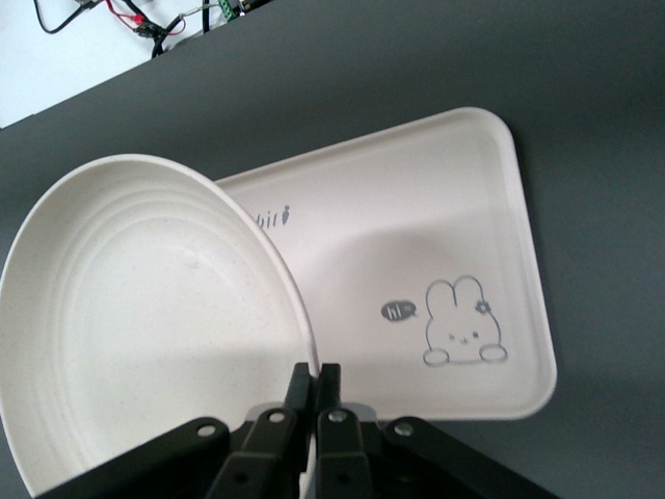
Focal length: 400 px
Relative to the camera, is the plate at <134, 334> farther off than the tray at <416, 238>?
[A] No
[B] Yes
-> [A] No
